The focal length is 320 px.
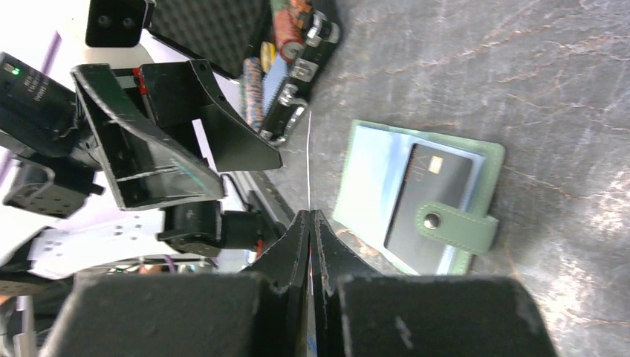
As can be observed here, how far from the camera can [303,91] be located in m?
0.421

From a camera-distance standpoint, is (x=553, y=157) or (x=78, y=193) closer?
(x=553, y=157)

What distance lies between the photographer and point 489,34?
0.201m

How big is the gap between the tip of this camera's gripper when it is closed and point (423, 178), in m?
0.111

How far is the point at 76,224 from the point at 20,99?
0.882 ft

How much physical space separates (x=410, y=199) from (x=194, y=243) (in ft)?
1.092

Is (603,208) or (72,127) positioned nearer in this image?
(603,208)

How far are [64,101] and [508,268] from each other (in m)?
0.347

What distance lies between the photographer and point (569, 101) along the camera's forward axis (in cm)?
15.8

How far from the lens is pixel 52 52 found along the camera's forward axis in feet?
1.911

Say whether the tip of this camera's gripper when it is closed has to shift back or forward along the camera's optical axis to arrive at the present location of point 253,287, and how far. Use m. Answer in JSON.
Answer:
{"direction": "back", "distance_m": 0.116}

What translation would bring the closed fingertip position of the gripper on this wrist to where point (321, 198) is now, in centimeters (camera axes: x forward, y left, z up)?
(22.8, -1.0, -0.4)

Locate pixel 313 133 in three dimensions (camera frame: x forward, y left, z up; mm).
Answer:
(414, 0, 60)

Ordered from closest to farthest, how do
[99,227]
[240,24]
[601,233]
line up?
[601,233] → [99,227] → [240,24]

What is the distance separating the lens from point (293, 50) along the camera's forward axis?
0.428 metres

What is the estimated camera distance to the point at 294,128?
1.538ft

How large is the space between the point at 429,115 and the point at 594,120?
104 mm

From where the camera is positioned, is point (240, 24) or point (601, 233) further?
point (240, 24)

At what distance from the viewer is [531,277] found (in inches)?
6.51

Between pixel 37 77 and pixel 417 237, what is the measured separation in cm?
32.1

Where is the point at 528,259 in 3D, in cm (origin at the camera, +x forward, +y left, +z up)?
(16.8, -11.3, -4.2)

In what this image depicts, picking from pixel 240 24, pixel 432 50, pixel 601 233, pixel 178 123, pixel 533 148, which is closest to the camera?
pixel 601 233

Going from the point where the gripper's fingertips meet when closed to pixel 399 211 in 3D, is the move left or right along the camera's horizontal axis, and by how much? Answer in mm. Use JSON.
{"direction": "right", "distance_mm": 66}

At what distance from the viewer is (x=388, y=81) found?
287mm

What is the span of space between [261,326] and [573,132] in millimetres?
182

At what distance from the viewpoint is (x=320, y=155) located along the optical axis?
38.9 centimetres

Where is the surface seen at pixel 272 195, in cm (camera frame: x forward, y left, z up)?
(52.9, 6.8, -2.5)
